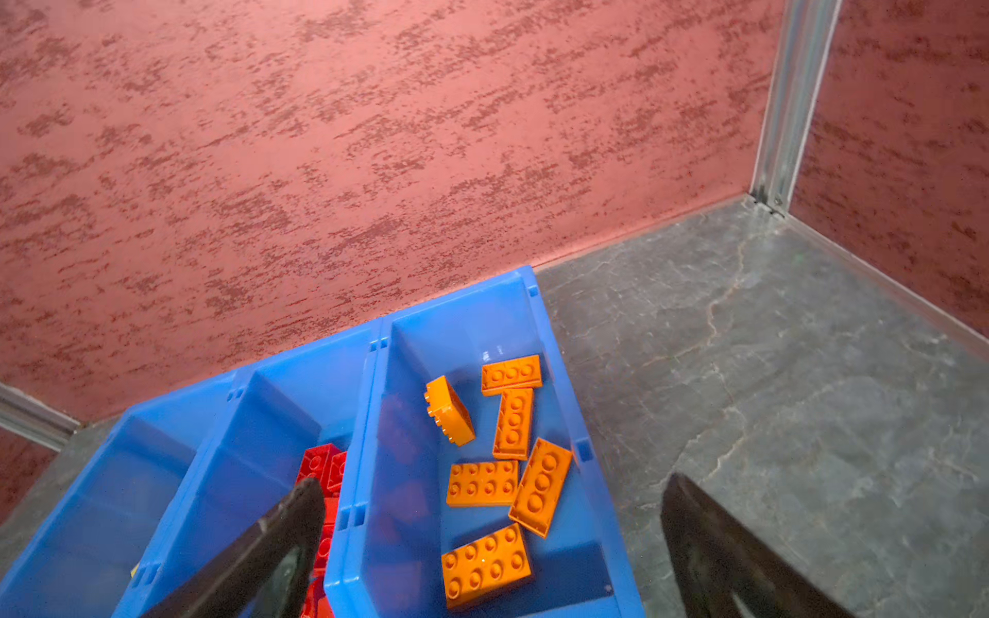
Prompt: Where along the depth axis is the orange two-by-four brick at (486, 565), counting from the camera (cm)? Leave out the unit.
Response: 25.3

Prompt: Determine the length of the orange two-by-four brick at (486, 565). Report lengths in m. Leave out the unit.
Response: 0.063

